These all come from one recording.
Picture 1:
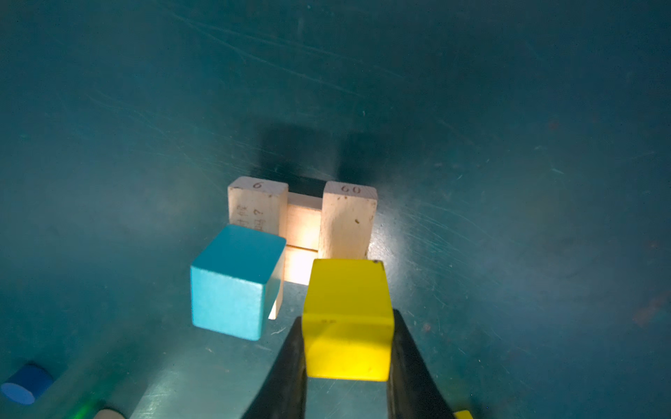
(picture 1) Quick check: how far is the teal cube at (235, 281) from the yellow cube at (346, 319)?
4.4 cm
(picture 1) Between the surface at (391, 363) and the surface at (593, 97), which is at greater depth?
the surface at (593, 97)
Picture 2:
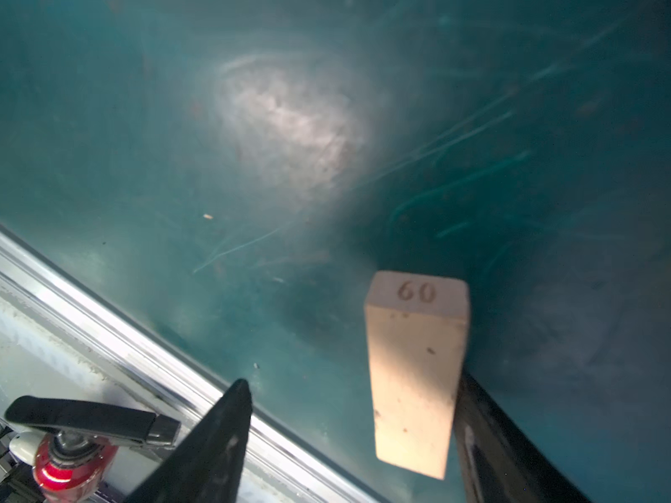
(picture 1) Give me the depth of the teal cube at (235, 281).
8.9 cm
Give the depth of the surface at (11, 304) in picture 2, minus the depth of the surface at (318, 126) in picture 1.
6.9 cm
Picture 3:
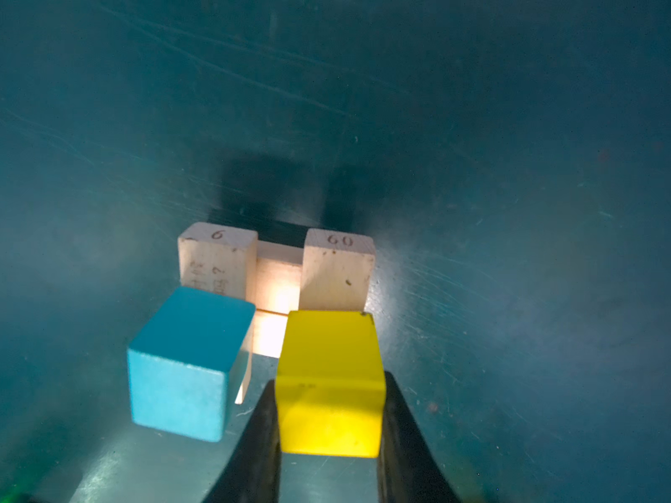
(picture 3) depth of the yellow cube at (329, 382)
7.9 cm
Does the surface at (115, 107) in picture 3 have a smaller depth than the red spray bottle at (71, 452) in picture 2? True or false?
true
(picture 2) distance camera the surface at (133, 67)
7.5 cm
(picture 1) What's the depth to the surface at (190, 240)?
15.7 cm
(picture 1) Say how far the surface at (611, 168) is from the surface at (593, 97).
3.7 cm
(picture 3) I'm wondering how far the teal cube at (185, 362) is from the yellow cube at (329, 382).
4.1 cm
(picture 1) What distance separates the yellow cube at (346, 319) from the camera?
7.4 cm
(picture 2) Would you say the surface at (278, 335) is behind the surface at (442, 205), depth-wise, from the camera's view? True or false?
true
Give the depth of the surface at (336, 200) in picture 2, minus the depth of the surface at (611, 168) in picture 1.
-4.5 cm
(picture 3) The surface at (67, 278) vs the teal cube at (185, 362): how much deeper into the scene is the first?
5.8 cm
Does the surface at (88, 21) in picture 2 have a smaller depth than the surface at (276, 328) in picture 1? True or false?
true
